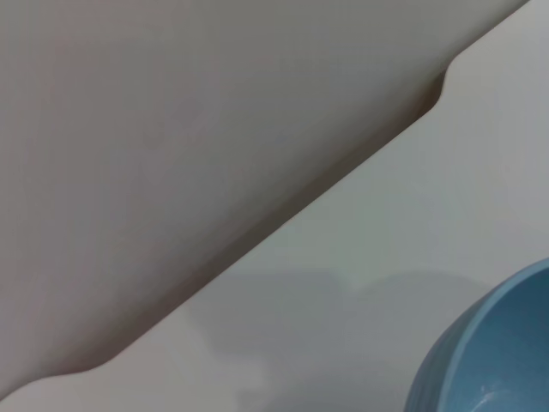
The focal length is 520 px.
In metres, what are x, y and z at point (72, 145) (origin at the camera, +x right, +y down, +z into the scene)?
(-0.092, -0.030, 0.248)

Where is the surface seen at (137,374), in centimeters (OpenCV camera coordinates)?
(-8.3, 10.6, 33.4)

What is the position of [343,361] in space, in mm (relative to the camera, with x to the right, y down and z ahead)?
(46, 94, 322)

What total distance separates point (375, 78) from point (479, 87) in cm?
9.3

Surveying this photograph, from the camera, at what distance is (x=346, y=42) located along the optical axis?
339 mm

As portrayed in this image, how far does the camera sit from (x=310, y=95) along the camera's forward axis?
349 mm

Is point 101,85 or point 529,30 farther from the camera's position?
point 529,30

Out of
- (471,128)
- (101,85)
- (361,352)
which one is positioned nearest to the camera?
(101,85)

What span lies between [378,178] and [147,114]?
0.626ft

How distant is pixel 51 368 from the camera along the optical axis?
349mm

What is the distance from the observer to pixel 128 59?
23.7 centimetres

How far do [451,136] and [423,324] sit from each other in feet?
0.50

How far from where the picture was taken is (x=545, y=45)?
437mm

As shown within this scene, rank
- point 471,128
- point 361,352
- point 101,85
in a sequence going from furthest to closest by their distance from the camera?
point 471,128
point 361,352
point 101,85

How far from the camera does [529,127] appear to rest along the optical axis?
1.300 ft

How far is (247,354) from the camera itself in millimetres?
332

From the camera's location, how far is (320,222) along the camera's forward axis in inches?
14.78

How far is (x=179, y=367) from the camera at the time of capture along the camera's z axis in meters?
0.33

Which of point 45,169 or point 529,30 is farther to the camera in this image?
point 529,30

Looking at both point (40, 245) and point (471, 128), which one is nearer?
point (40, 245)

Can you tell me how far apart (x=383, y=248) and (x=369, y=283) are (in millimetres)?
28

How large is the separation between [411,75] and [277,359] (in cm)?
24.9

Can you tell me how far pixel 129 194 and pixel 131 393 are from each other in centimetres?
12.8
